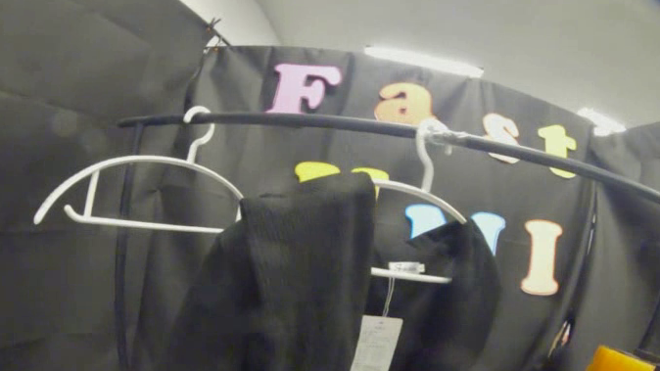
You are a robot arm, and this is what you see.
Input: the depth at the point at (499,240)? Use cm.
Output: 97.0
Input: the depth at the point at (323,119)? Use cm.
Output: 38.5
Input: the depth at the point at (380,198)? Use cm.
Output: 112.3
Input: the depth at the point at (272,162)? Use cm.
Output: 120.0
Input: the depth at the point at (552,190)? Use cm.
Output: 93.3
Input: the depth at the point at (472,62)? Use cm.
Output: 271.0
